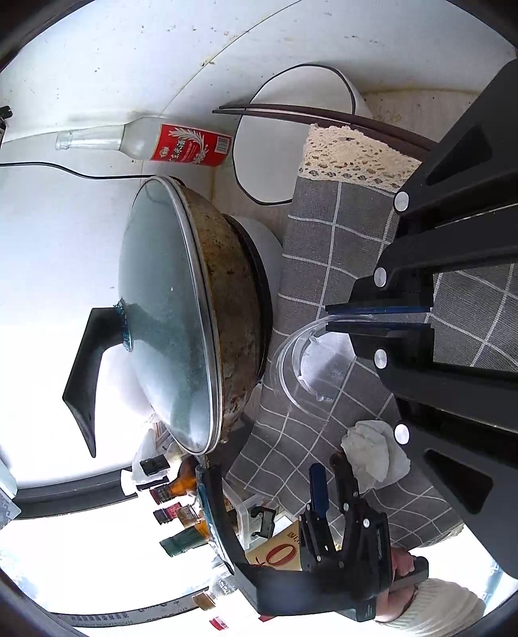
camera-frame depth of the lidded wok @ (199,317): 0.139 metres
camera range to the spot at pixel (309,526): 0.180 metres
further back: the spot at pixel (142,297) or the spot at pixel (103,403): the spot at pixel (103,403)
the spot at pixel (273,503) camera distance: 0.281 metres
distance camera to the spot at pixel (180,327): 0.155 metres
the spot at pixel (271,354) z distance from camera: 0.223 metres
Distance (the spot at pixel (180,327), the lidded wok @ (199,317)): 0.024 metres
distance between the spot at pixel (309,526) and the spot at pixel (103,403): 0.436 metres
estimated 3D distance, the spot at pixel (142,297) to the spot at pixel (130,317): 0.041 metres
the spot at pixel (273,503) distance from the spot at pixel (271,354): 0.243 metres
